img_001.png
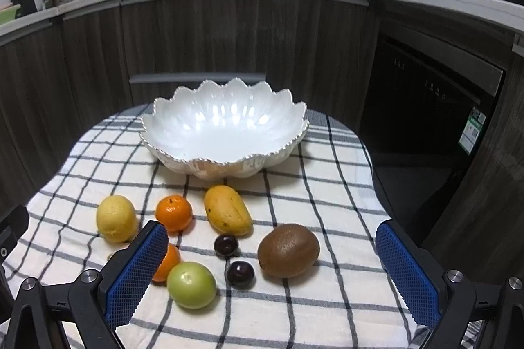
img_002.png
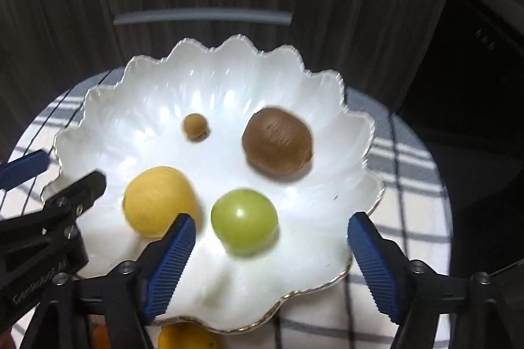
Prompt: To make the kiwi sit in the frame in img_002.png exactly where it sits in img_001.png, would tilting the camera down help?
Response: no

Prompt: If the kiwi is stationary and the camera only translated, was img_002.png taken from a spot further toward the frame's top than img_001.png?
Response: no

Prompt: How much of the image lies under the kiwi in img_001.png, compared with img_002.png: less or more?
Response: less

